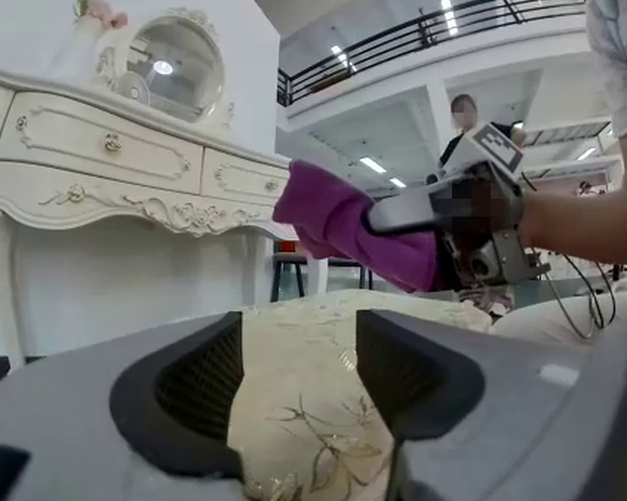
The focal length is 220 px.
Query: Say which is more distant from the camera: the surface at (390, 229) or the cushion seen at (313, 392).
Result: the surface at (390, 229)
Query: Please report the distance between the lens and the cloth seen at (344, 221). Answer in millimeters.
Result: 171mm
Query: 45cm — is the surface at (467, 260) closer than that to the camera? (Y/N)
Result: Y
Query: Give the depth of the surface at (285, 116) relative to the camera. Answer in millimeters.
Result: 3359mm
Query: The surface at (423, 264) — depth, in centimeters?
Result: 16.0cm
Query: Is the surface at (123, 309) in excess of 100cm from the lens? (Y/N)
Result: N
